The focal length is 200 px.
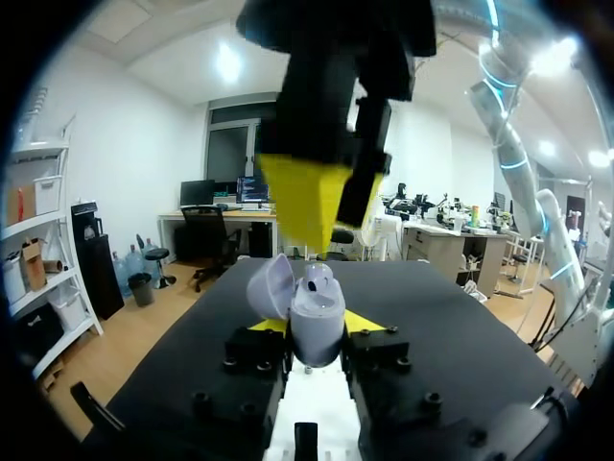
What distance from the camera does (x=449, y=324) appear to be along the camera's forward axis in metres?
0.31

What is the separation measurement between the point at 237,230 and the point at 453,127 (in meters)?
3.46

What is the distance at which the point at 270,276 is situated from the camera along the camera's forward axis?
0.09 metres

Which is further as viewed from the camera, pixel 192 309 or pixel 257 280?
pixel 192 309

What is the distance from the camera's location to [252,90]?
90.83 inches

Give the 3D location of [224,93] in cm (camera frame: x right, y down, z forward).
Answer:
(-136.6, -211.5, 225.1)

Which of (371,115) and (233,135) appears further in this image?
(233,135)

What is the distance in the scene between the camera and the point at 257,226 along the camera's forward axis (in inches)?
90.41

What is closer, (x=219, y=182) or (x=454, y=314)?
(x=454, y=314)

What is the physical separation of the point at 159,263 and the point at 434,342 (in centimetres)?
246.5

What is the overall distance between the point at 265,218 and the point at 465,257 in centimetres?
204.4

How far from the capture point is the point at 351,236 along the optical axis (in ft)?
6.80

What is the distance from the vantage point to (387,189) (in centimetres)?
268.3

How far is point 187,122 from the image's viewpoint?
2328 millimetres

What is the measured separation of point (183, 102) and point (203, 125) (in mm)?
636

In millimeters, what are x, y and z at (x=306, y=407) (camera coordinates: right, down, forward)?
(-11, 193, 165)

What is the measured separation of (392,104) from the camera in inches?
93.91
